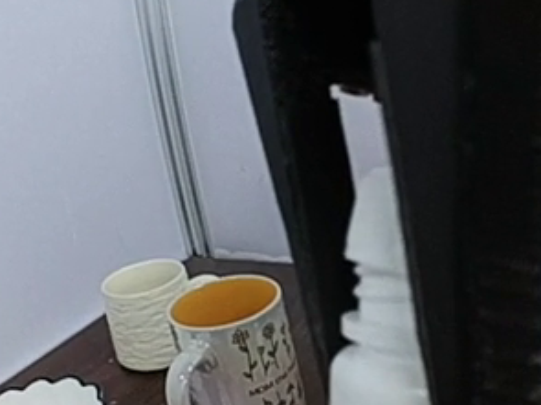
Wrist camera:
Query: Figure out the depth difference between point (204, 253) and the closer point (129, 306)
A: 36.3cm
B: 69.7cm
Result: A
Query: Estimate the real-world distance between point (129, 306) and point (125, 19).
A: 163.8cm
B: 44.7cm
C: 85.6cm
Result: B
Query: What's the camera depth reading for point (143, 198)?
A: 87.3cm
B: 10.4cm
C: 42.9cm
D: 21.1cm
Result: A
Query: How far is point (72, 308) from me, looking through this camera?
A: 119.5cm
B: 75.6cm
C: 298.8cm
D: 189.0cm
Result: B
